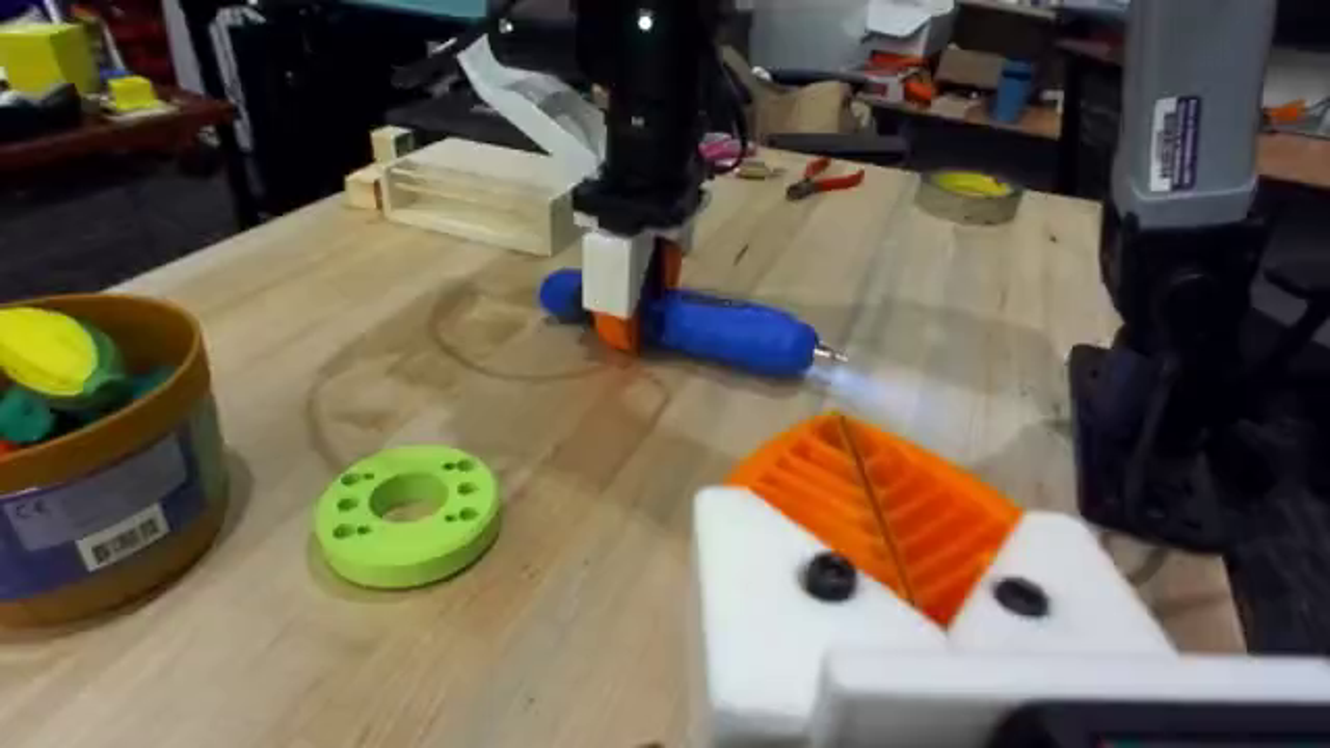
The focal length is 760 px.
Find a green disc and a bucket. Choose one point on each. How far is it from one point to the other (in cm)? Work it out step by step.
Green disc: at (408, 508), depth ≈ 39.4 cm
Bucket: at (113, 491), depth ≈ 30.3 cm
Gap in the image plane ≈ 9.1 cm
Depth gap = 39.4 - 30.3 = 9.1 cm
Total distance = sqrt(gap in the image plane^2 + depth gap^2) = sqrt(9.1^2 + 9.1^2) = 12.9 cm
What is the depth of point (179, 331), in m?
0.366
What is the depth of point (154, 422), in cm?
30.9
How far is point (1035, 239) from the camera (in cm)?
76.0
